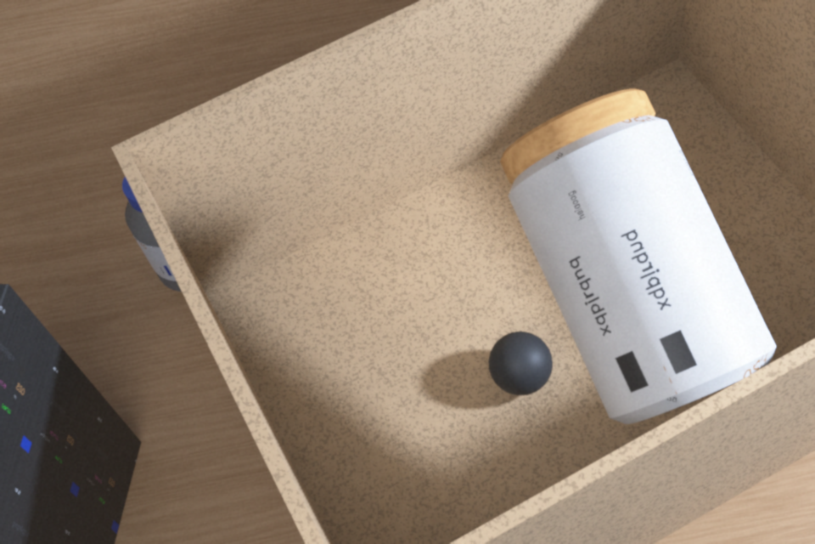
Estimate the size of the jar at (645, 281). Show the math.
Real span ≈ 14.6 cm
Edge pixels: (567, 110), (699, 397)
Span in pixels = √((699 − 567)² + (397 − 110)²) = 316 px
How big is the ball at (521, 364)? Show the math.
Real span ≈ 3.9 cm
Edge pixels: (497, 340), (543, 386)
Span in pixels = √((543 − 497)² + (386 − 340)²) = 65 px
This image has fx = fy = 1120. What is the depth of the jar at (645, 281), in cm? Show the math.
Depth = focal length × real span / span in pixels = 1120 × 14.6 / 316 = 51.7 cm
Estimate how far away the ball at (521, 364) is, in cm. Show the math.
Depth = focal length × real span / span in pixels = 1120 × 3.9 / 65 = 67.2 cm
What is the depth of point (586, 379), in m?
0.704
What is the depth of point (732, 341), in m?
0.510
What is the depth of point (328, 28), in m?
0.885
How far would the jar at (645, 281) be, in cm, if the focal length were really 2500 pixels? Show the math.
Depth = focal length × real span / span in pixels = 2500 × 14.6 / 316 = 115.5 cm
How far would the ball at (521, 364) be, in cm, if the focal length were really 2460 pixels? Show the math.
Depth = focal length × real span / span in pixels = 2460 × 3.9 / 65 = 147.6 cm
